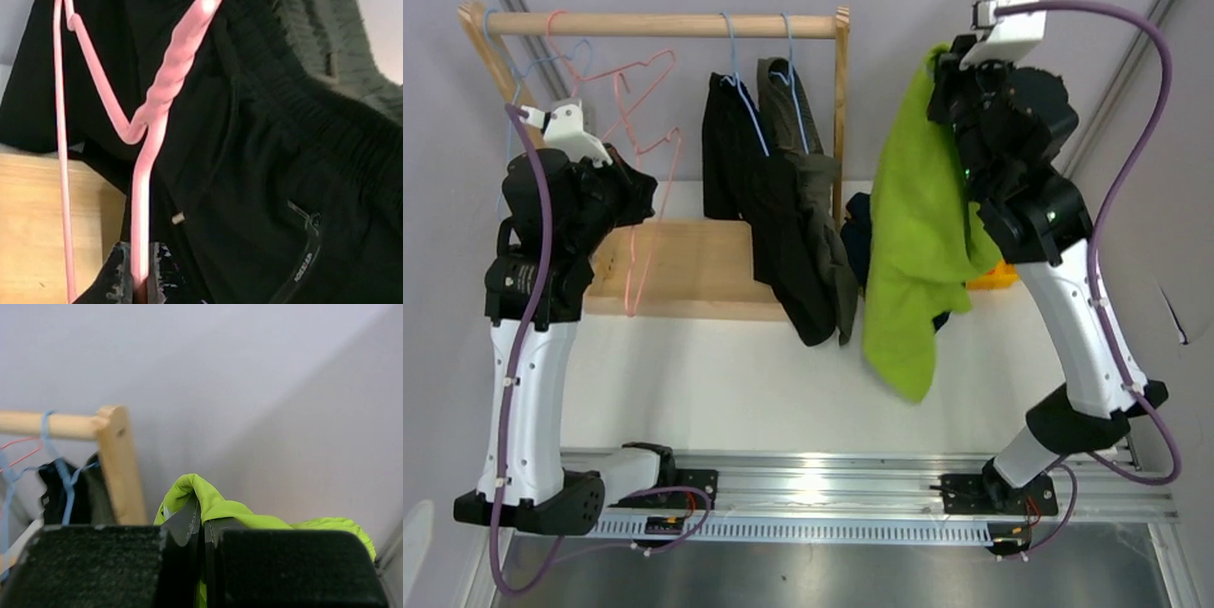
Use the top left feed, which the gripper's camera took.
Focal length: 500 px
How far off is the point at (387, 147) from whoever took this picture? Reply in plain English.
The camera is 0.278m from the point at (387, 147).
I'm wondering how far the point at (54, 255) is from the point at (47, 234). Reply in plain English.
Close to 0.027m.
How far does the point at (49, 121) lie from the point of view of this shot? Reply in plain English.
About 0.589m.
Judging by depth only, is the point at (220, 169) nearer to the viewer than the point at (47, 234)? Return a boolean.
true
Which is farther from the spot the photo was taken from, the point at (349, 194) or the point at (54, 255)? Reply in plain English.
I think the point at (54, 255).
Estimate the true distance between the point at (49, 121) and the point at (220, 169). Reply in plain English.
About 0.320m.
